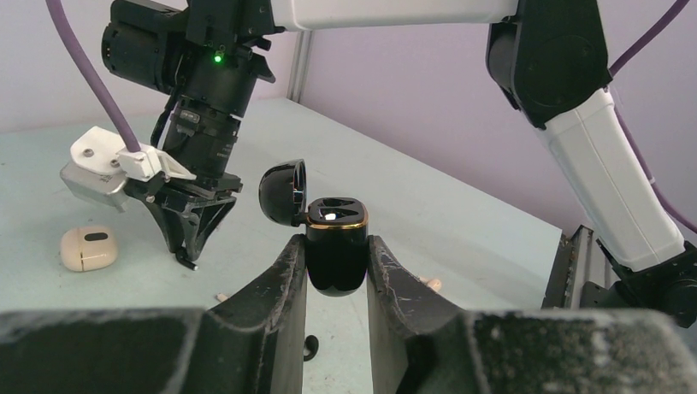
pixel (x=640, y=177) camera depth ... 309 millimetres
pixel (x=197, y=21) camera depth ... 280 millimetres
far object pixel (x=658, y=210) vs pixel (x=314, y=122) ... pixel (x=314, y=122)
